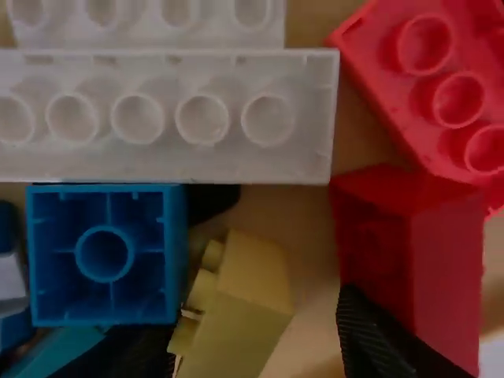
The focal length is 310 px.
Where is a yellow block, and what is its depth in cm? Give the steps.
Pixel: (243, 308)
Opposite edges: (188, 296), (283, 332)
Apparent span = √((283 - 188)² + (332 - 296)²) = 102 px
True span ≈ 2.3 cm
Depth = focal length · true span / apparent span = 310 · 2.3 / 102 = 7.0 cm
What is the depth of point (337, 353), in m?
0.11
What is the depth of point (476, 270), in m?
0.07
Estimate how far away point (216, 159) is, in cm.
7.5
